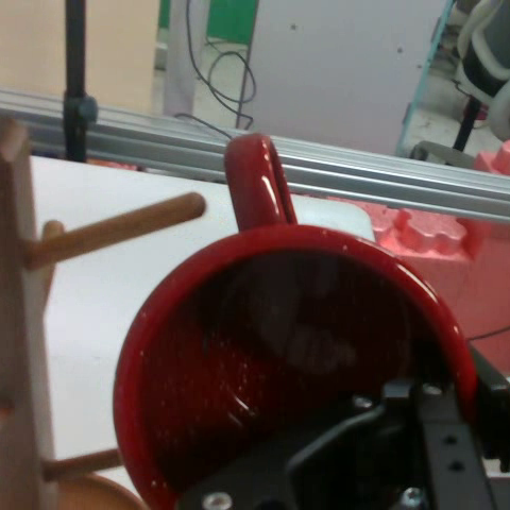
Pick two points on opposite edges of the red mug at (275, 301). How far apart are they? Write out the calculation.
Physical size: about 6.8 cm
Edges: (123, 348), (402, 262)
Size in pixels = sqrt((402 - 123)^2 + (348 - 262)^2) = 292 px
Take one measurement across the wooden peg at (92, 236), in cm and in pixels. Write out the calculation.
Physical size: about 5.9 cm
Edges: (24, 257), (205, 203)
Size in pixels = sqrt((205 - 24)^2 + (257 - 203)^2) = 189 px
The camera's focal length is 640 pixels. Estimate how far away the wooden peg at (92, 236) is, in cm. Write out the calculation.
Depth = focal length * physical size / size in pixels = 640 * 5.9 / 189 = 20.0 cm
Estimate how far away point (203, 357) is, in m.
0.19
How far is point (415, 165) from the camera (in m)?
1.05
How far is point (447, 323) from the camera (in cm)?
15.1
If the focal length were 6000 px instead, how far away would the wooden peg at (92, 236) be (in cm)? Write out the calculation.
Depth = focal length * physical size / size in pixels = 6000 * 5.9 / 189 = 187.3 cm
